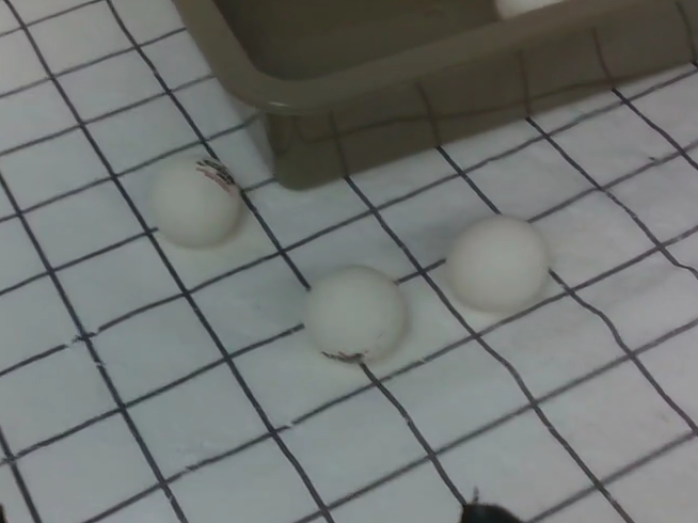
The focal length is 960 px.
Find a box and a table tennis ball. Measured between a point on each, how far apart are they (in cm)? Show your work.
Box: at (434, 111), depth: about 42.8 cm
Table tennis ball: at (196, 203), depth: about 41.2 cm
Difference in the image plane: about 11.4 cm
Depth difference = 42.8 - 41.2 = 1.6 cm
Total distance = sqrt(difference in the image plane^2 + depth difference^2) = sqrt(11.4^2 + 1.6^2) = 11.5 cm
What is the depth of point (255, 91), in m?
0.363
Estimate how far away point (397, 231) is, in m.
0.437
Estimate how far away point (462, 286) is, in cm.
40.0
